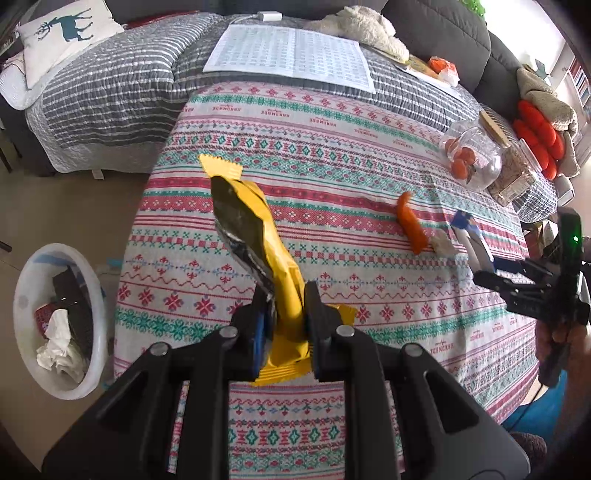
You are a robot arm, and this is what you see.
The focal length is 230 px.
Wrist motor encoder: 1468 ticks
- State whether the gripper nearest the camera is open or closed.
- Partly open, around a wrapper
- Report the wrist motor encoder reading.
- The wrist motor encoder reads 1468 ticks.
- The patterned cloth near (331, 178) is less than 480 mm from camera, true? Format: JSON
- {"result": true}
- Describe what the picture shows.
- A black gripper holds a yellow wrapper over a table with a patterned cloth, with a white bin to the left, a sofa behind and a second black gripper to the right.
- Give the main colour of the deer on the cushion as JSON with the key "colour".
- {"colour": "blue"}
